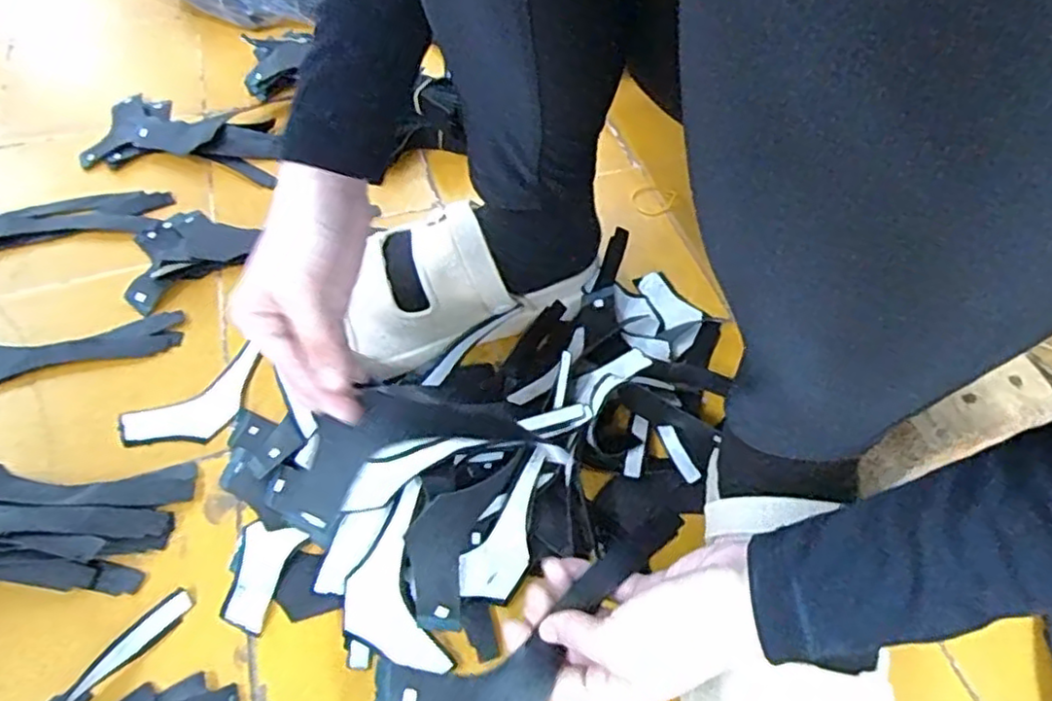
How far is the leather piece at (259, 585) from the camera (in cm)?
42.4
